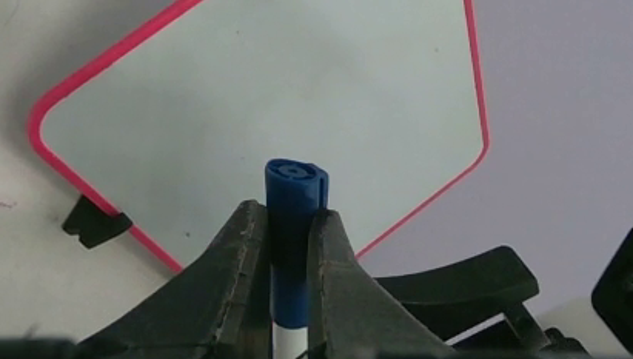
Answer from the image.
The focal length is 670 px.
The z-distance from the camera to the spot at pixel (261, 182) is 18.4 inches.
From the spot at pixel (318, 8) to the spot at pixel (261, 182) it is 5.4 inches.
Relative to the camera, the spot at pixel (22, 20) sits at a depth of 13.5 inches.
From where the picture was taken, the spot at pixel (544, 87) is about 33.1 inches away.
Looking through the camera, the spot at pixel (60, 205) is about 15.9 inches away.
